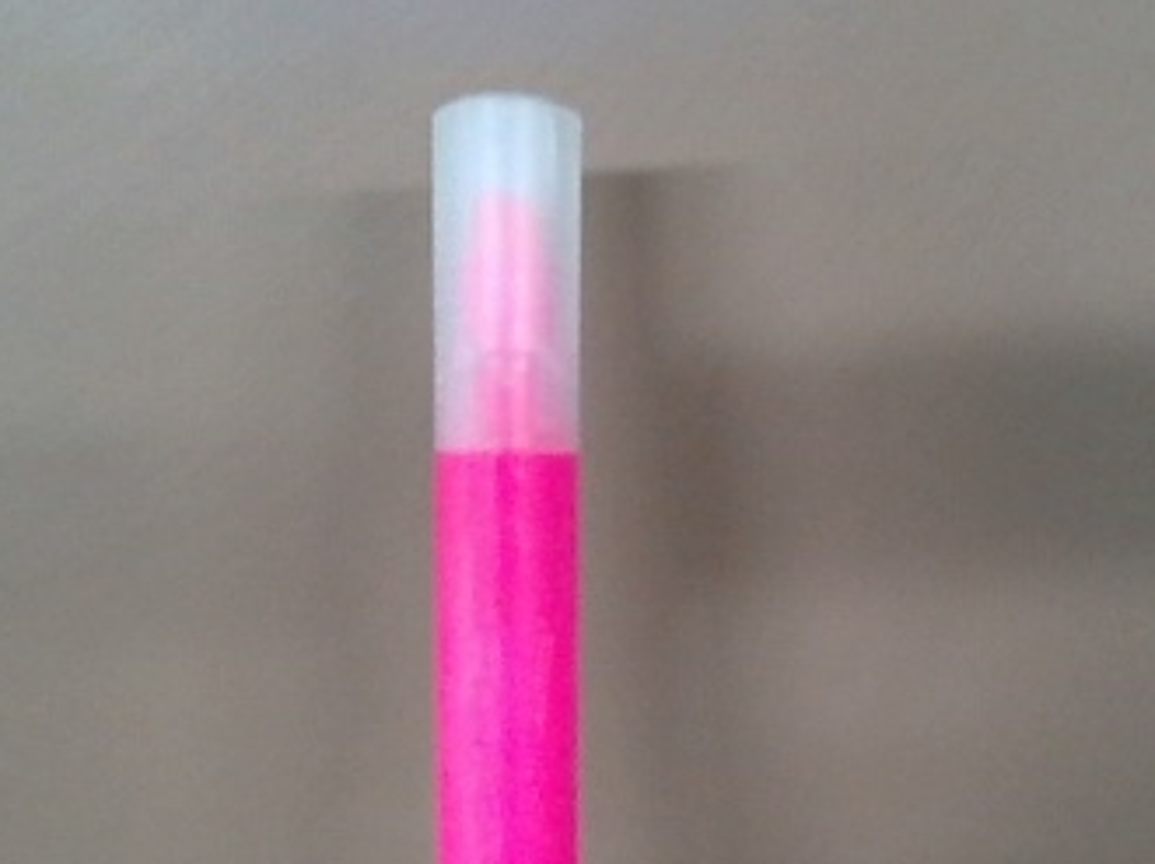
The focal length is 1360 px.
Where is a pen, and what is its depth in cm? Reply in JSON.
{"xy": [509, 718], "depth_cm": 13.8}
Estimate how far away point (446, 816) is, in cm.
14.4
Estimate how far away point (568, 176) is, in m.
0.138
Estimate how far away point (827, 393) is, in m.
0.174
